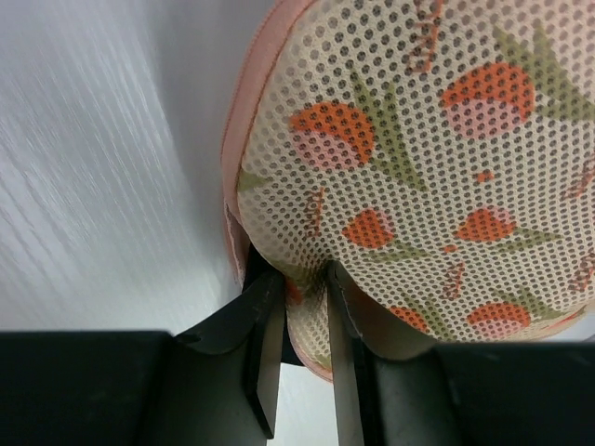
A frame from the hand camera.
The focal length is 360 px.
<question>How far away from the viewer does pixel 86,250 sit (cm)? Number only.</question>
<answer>12.5</answer>
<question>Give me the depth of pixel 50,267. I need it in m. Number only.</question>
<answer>0.123</answer>
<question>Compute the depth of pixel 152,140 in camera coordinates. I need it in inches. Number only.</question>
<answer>4.6</answer>
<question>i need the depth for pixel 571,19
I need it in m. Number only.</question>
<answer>0.101</answer>
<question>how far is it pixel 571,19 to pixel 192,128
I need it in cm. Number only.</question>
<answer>11.6</answer>
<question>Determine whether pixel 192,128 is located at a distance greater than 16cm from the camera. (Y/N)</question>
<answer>N</answer>
